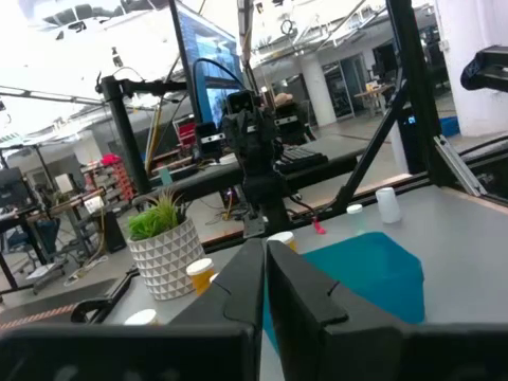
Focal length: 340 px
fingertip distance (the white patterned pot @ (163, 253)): 0.42m
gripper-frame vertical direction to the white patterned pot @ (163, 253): down
